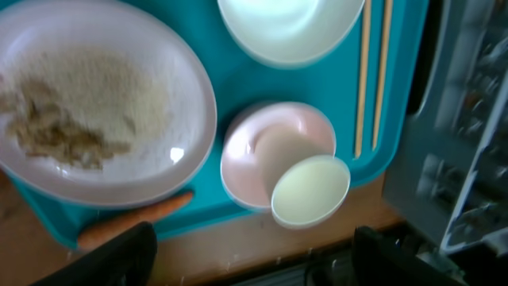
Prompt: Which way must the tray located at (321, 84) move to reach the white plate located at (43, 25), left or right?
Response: left

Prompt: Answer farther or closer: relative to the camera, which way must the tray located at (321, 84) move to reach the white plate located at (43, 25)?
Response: closer

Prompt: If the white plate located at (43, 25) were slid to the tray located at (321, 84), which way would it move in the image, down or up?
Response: down

